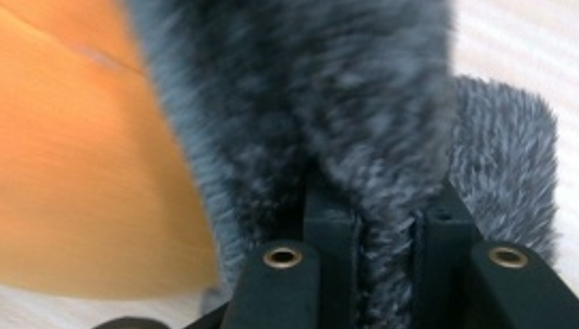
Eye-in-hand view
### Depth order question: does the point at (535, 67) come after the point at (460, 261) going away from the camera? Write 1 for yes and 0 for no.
1

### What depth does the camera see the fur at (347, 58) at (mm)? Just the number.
74

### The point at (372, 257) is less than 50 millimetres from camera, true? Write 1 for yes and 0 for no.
0

